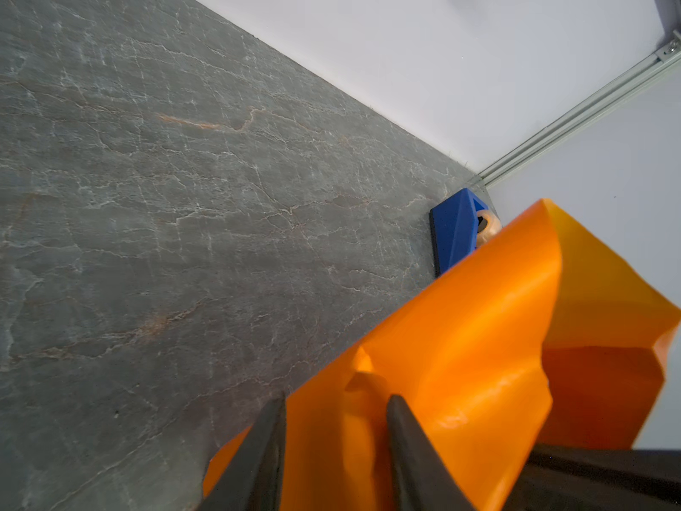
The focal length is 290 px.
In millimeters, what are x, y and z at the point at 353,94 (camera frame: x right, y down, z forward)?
(22, -256, 488)

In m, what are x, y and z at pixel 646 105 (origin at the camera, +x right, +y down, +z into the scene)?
(0.597, -0.274, 0.584)

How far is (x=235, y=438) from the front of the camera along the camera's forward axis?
6.76 inches

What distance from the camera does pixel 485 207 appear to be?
1.469 ft

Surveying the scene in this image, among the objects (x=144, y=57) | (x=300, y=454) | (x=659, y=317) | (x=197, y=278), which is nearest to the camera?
(x=300, y=454)

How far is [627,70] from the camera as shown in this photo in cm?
59.3

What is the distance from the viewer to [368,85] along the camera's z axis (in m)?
0.49

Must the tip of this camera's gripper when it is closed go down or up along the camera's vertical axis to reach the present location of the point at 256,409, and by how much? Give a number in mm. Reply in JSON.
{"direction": "down", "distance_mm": 48}

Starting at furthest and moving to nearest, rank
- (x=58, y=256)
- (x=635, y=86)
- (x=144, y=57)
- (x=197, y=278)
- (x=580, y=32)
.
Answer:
(x=635, y=86) > (x=580, y=32) > (x=144, y=57) > (x=197, y=278) > (x=58, y=256)

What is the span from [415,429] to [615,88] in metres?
0.84

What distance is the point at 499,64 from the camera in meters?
0.52

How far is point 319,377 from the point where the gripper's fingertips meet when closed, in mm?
12

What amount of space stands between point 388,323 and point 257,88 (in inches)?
13.18

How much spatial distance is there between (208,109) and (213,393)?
0.24 metres

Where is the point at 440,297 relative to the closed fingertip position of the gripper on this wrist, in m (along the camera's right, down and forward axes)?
(0.038, -0.037, 0.003)

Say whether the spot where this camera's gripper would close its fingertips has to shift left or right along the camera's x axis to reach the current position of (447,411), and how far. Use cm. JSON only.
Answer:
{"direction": "right", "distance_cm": 3.5}

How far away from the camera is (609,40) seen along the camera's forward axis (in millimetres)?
530

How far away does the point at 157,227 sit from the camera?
201 mm

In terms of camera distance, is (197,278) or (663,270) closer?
(197,278)

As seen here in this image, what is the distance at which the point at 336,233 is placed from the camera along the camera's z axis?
316mm

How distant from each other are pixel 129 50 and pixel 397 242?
1.097 feet

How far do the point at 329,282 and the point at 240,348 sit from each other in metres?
0.11

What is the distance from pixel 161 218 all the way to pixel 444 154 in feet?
1.94

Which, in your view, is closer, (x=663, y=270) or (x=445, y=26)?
(x=445, y=26)

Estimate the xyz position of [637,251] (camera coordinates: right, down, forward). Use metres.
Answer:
(0.548, -0.007, 0.554)

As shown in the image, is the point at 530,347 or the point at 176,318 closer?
the point at 530,347

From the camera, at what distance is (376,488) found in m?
0.08
